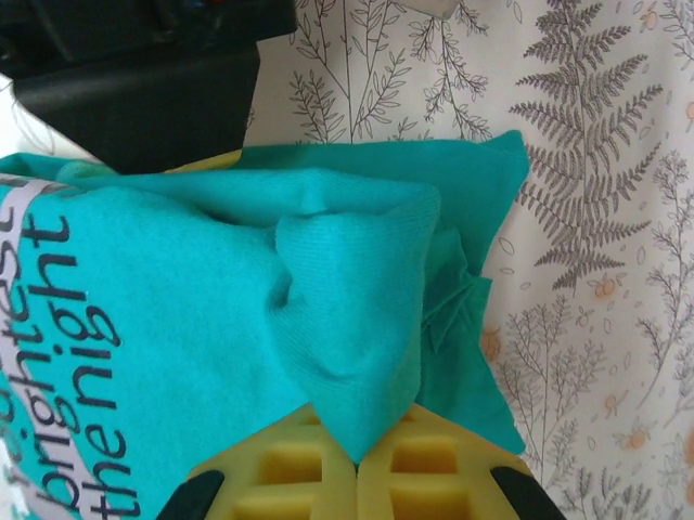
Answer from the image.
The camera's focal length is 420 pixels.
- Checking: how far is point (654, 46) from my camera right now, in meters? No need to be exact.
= 0.21
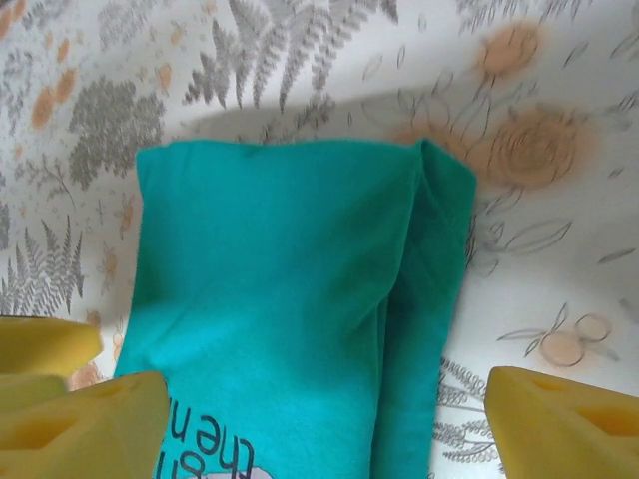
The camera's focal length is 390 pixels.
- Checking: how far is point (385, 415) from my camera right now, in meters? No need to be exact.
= 0.14
